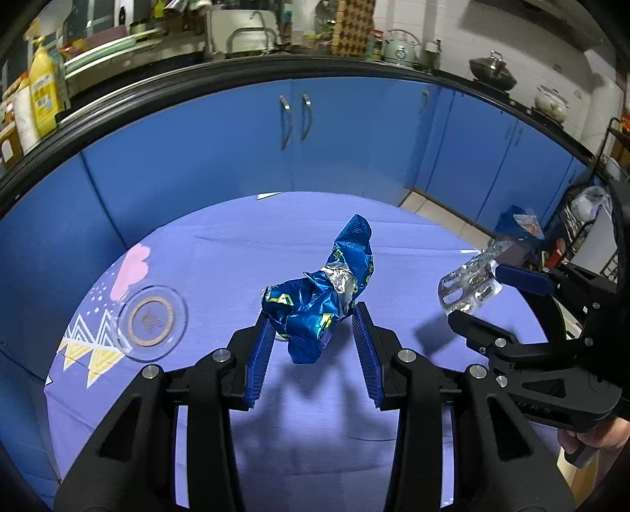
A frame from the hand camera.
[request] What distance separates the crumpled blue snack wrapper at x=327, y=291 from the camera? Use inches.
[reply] The camera is separated from the crumpled blue snack wrapper at x=327, y=291 by 4.2 in.
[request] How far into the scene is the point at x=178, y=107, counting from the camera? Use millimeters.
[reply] In this image, the depth of the point at x=178, y=107 is roughly 250 mm.
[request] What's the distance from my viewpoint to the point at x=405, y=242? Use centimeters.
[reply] Looking through the camera, the point at x=405, y=242 is about 28.4 cm away.
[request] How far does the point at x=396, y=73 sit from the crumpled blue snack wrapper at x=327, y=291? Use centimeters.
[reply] The Euclidean distance from the crumpled blue snack wrapper at x=327, y=291 to the point at x=396, y=73 measures 79.8 cm.
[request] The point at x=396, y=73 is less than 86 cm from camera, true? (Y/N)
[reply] Y
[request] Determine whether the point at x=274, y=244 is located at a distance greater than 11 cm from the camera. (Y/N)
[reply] Y
